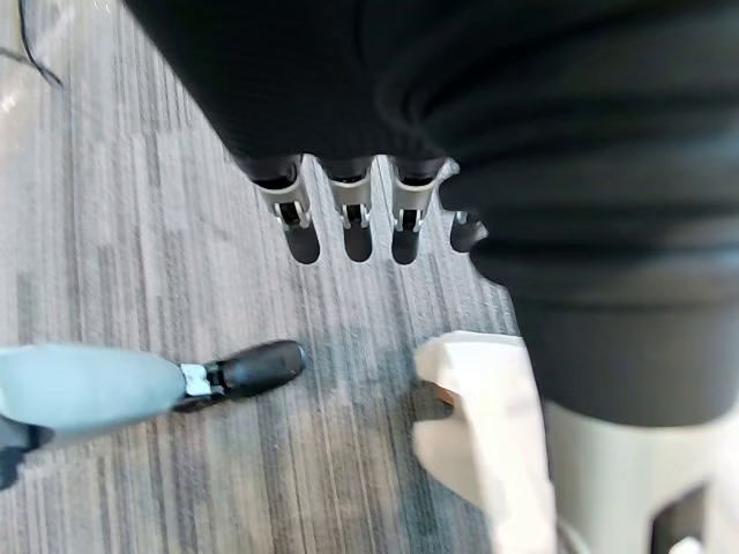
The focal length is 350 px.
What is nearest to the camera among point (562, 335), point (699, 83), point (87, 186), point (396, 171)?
point (699, 83)

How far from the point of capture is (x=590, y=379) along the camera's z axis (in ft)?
0.209

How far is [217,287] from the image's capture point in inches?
20.81

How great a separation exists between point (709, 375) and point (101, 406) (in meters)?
0.330

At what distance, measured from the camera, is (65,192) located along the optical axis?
0.545m

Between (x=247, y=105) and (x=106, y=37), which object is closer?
(x=247, y=105)

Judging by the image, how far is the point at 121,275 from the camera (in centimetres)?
52.7

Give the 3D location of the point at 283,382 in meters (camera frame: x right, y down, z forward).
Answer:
(-0.137, 0.135, 0.497)

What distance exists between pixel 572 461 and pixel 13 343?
720 millimetres

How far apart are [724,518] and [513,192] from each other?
0.295 feet

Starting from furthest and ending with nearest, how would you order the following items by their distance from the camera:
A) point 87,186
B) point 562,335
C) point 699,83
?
1. point 87,186
2. point 562,335
3. point 699,83

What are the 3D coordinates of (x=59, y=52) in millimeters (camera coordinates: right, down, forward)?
(-545, -401, 584)

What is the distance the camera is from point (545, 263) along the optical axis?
60 millimetres

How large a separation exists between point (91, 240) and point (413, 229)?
1.916 feet

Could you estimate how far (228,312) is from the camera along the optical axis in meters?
0.523

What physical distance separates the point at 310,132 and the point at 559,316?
0.067 m

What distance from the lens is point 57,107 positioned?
1.862 ft

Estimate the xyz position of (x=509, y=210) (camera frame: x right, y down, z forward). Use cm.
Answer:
(2.3, -1.4, 6.1)

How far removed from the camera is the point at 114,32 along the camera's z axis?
595 millimetres

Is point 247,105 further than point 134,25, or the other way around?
point 134,25

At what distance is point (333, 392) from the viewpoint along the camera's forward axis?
0.509m

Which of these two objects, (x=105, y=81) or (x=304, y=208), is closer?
(x=304, y=208)

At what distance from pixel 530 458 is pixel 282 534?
1.478 ft
